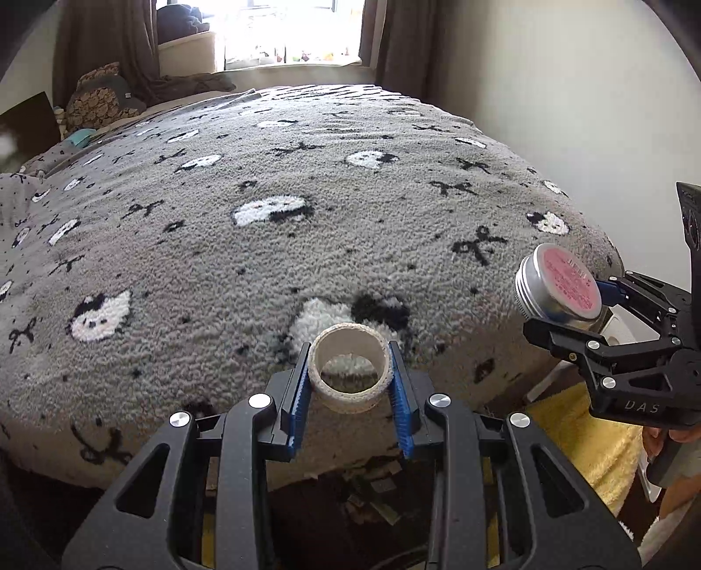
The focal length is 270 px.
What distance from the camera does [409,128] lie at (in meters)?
0.592

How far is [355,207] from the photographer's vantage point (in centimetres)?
32.2

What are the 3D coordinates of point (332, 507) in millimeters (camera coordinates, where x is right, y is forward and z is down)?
(-43, 447, 507)

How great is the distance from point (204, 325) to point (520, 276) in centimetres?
23.1

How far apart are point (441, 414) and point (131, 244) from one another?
0.364m

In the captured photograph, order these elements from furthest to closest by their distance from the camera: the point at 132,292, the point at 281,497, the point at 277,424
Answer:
the point at 281,497
the point at 132,292
the point at 277,424

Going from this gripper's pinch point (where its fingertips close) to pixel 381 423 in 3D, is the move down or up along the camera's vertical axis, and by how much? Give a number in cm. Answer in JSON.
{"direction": "down", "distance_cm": 8.0}

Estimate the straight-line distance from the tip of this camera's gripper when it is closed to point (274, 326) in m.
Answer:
0.092

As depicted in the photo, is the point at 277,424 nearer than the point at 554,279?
Yes

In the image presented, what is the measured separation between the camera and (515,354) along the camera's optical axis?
23.6 cm

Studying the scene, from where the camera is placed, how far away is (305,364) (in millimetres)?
102

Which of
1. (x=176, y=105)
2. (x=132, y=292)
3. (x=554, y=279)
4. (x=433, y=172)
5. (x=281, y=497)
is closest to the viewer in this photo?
(x=554, y=279)

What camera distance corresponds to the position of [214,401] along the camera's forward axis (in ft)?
0.532

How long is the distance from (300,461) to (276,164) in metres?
0.405

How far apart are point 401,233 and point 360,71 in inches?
69.09

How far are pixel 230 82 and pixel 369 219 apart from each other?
1.625 m

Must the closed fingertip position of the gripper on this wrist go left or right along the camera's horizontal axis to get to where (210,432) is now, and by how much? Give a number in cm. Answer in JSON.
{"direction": "left", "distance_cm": 4.1}

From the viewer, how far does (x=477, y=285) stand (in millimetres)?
245

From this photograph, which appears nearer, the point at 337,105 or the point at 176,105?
the point at 337,105

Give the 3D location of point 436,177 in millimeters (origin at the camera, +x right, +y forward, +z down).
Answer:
(138, 402, -170)

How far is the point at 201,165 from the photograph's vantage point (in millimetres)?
398

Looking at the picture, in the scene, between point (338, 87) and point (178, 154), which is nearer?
point (178, 154)

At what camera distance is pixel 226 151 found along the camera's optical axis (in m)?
0.439

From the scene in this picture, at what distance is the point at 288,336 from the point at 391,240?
148 millimetres

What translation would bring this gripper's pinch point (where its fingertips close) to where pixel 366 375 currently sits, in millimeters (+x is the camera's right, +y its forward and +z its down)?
(11, 59, 34)

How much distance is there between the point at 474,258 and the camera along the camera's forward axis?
0.268 m

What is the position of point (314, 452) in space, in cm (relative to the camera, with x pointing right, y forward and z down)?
(-3.0, 18.6, 13.8)
